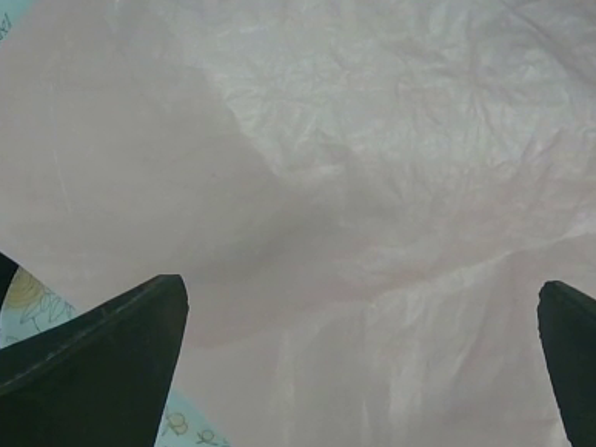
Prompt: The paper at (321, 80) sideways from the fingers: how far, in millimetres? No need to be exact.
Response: That's 22 mm left.

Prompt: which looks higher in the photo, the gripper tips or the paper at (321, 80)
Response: The paper at (321, 80) is higher in the photo.

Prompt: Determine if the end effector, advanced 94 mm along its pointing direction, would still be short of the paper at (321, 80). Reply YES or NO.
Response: YES.

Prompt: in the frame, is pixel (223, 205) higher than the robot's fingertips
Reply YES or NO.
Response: YES.

